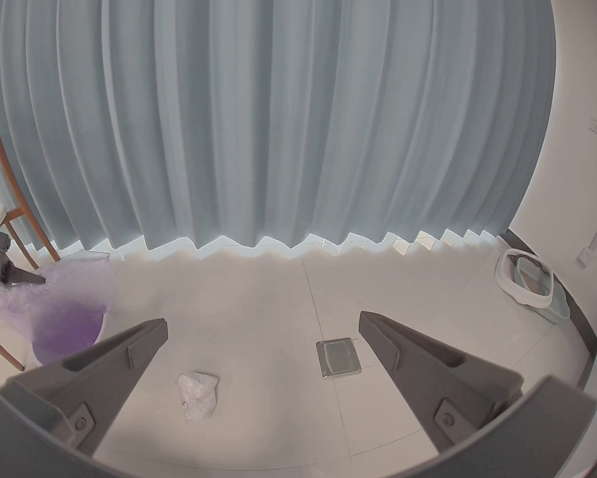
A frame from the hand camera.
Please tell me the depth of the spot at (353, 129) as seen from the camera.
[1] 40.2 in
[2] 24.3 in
2
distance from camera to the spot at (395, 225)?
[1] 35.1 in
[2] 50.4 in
1
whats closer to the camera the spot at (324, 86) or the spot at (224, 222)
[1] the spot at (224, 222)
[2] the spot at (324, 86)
2
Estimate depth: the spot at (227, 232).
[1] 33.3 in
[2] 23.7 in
1
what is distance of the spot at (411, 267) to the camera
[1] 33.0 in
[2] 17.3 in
1
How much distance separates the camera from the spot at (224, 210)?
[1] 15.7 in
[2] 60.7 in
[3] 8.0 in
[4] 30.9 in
4
